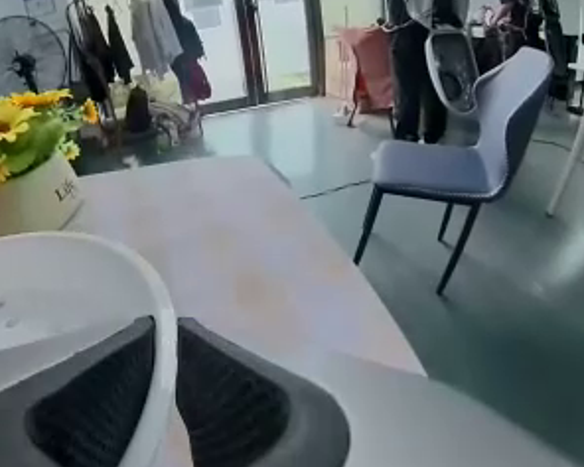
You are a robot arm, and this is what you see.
### Is the point at [334, 152] or is the point at [356, 335] the farther one from the camera?
(a) the point at [356, 335]
(b) the point at [334, 152]
b

### What distance separates the point at [444, 182] from the camera?
(a) 4 feet
(b) 6 feet
(c) 9 feet
(d) 3 feet
d

### I'm trying to figure out if the point at [371, 369] or the point at [371, 164] is closer to the camera. Which?
(a) the point at [371, 164]
(b) the point at [371, 369]
b

### I need to know if the point at [73, 93] is closer than 10 feet to the camera.
(a) Yes
(b) No
a

### Report the depth value at the point at [50, 40].
(a) 2 feet
(b) 3 feet
(c) 6 feet
c

